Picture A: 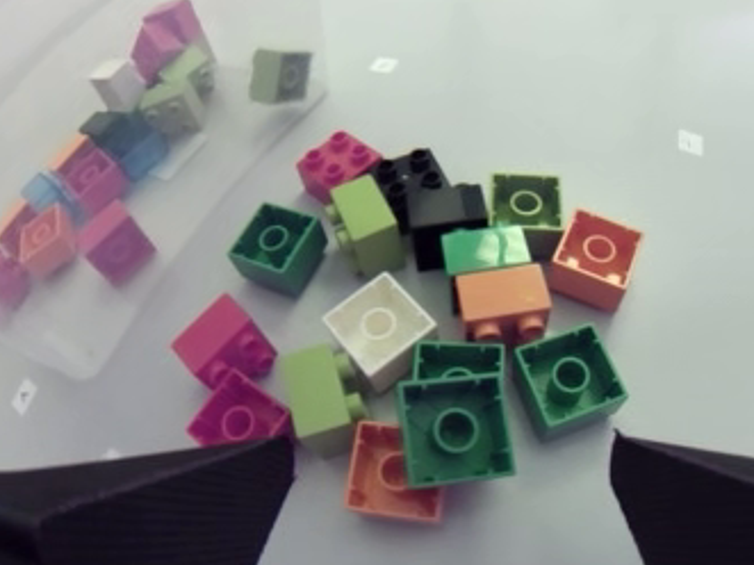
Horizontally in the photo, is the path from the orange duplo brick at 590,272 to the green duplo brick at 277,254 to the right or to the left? left
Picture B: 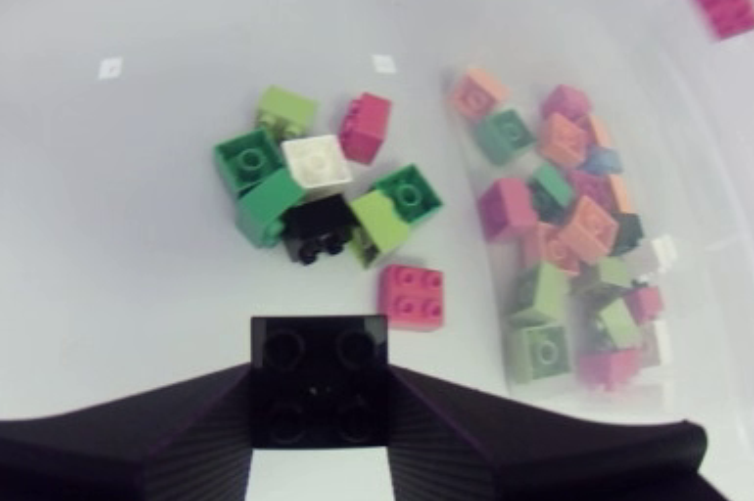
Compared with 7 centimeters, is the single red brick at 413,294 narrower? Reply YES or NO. YES
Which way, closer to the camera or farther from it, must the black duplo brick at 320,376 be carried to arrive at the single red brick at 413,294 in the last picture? farther
